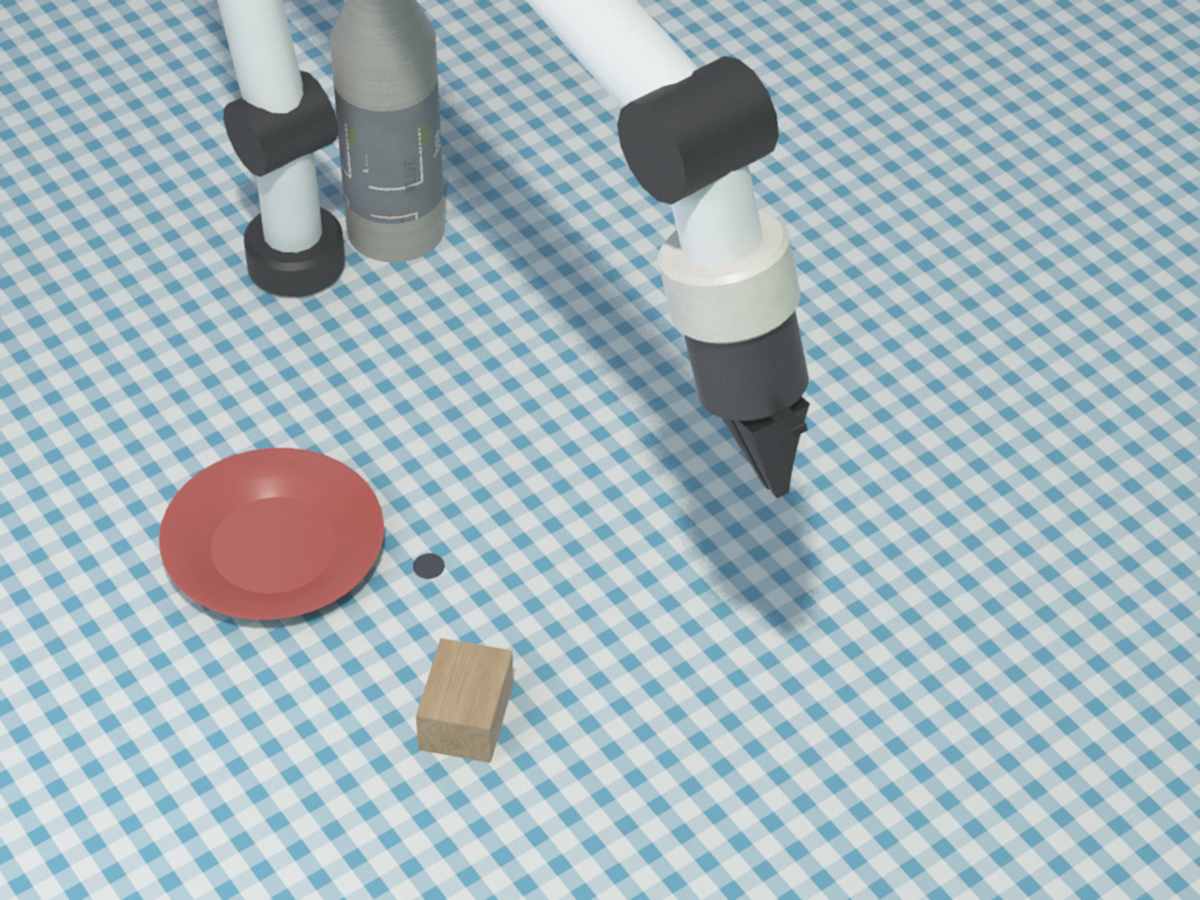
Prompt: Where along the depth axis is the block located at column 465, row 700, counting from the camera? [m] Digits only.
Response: 1.57

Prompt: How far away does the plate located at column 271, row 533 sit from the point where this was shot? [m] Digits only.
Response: 1.71

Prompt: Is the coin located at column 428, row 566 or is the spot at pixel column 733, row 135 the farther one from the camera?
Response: coin located at column 428, row 566

